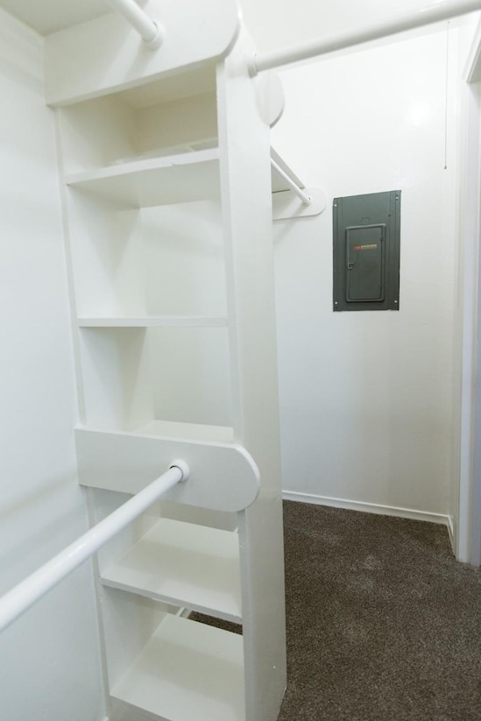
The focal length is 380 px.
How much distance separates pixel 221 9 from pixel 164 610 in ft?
6.25

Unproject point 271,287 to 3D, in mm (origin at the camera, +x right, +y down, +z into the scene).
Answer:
(97, -229, 1163)

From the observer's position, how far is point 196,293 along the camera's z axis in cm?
202

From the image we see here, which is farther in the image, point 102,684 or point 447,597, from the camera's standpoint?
point 447,597

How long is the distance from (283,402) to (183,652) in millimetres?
1419

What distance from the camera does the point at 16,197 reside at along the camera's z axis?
3.01 ft

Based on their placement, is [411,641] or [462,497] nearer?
[411,641]

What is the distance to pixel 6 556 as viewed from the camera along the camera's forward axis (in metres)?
0.94

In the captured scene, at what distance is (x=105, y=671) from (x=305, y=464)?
1.54m

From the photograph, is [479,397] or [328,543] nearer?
[479,397]

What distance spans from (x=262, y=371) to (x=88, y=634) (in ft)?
3.13

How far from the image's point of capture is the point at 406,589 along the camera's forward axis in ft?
5.74

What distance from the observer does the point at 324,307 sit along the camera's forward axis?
7.42 ft

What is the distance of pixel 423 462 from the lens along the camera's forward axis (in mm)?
2205

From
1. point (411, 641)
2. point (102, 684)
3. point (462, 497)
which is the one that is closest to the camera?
point (102, 684)

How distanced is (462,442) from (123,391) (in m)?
1.56

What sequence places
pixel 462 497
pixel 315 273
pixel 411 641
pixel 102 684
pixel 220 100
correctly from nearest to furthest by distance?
1. pixel 220 100
2. pixel 102 684
3. pixel 411 641
4. pixel 462 497
5. pixel 315 273

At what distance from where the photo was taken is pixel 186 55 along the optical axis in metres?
0.82

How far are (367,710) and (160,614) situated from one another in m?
0.77

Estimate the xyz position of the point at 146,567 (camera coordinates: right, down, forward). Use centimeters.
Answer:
(-30, 65, 124)

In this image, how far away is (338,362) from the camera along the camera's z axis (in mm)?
2291

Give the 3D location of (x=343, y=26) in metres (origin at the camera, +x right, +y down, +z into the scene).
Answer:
(0.50, -1.64, 1.75)

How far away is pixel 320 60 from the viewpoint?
2019mm
